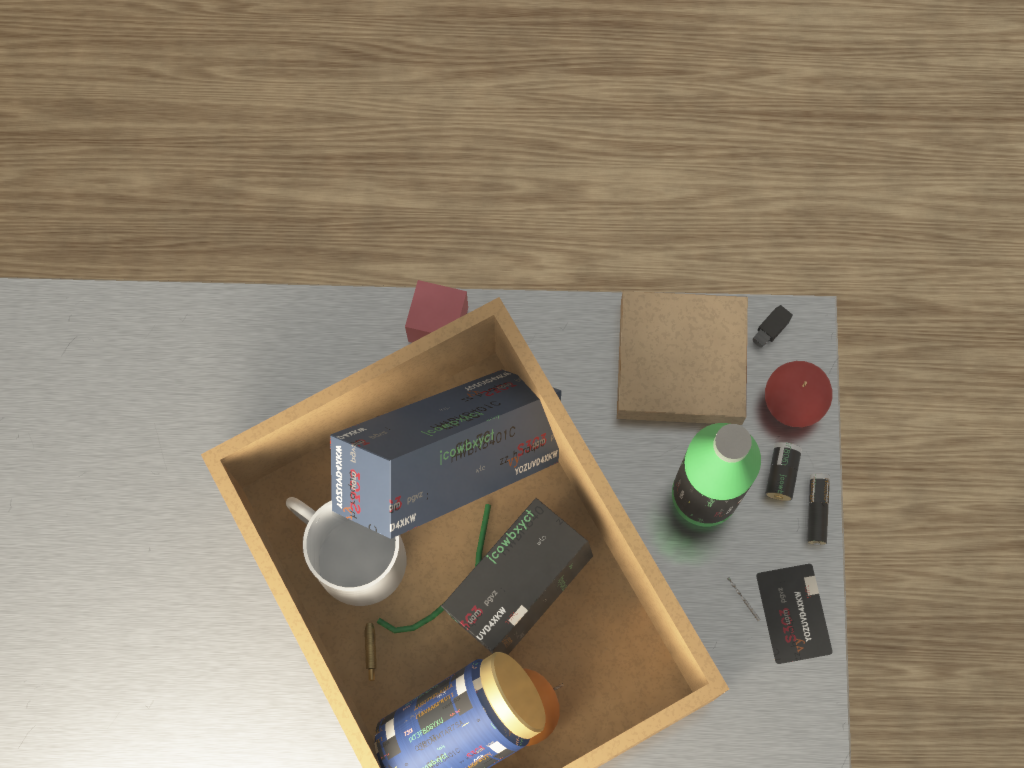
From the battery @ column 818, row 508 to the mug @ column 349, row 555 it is forty-four centimetres.
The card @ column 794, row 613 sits one hundred forty-seven centimetres from the camera.
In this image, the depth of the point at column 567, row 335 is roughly one hundred fifty-five centimetres.
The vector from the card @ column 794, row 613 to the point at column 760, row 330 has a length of twenty-seven centimetres.
